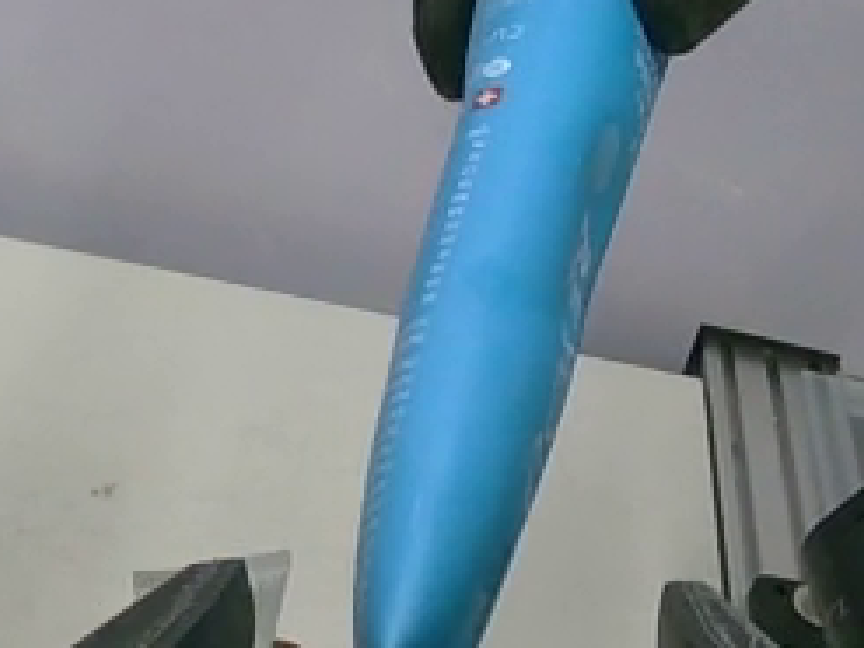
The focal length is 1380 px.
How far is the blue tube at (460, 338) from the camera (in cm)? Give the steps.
Actual size: about 1.9 cm
Edge pixels: (400, 324), (570, 364)
Apparent size = sqrt((570 - 400)^2 + (364 - 324)^2) = 175 px
Distance from the camera = focal length * actual size / apparent size = 1380 * 1.9 / 175 = 15.0 cm
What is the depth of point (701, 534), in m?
0.74
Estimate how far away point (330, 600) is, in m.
0.66
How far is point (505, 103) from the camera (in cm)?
16.5
